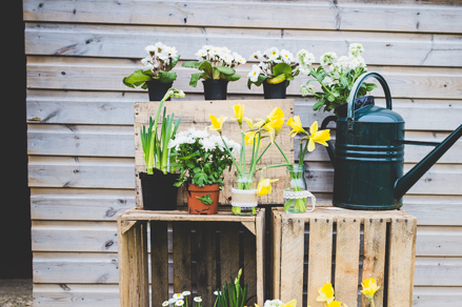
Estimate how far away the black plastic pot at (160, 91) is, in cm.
233.8
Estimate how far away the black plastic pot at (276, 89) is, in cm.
238.7
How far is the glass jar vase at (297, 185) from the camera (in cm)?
220.3
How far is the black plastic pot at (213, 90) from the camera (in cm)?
237.1
